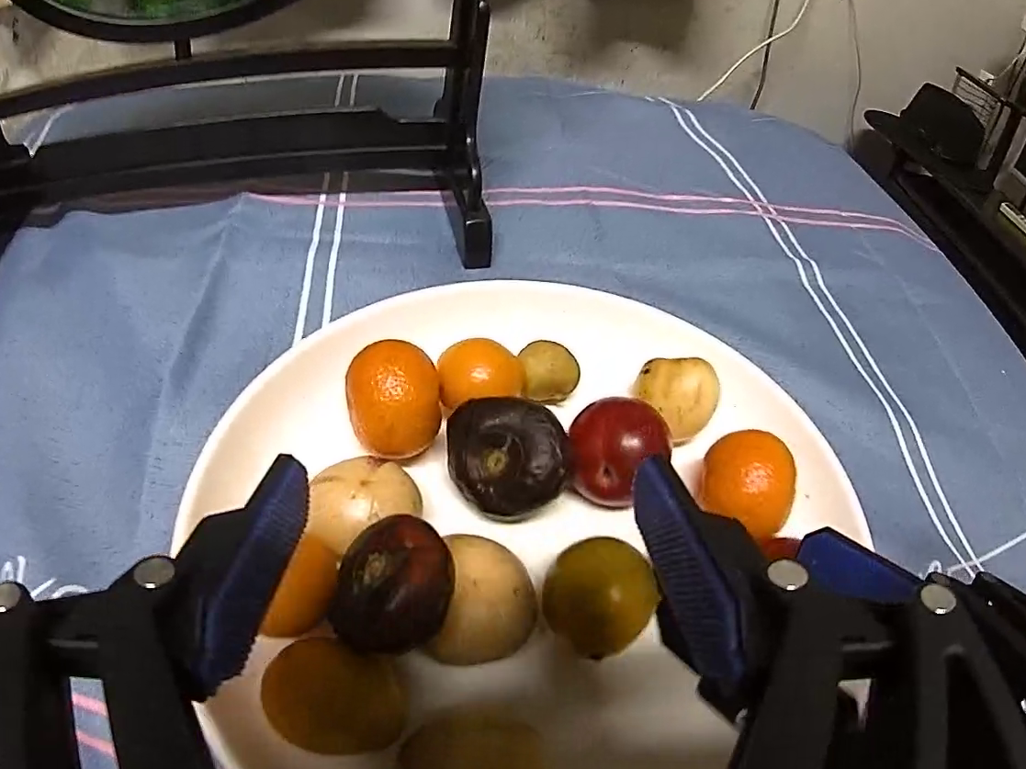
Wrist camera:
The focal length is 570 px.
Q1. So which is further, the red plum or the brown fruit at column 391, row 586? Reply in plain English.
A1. Probably the red plum.

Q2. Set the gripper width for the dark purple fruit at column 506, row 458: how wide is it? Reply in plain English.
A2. 4.3cm wide.

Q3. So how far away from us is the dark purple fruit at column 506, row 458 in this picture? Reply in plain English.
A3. 19.1cm or so.

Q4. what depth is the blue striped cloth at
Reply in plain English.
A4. Maybe 21.7cm.

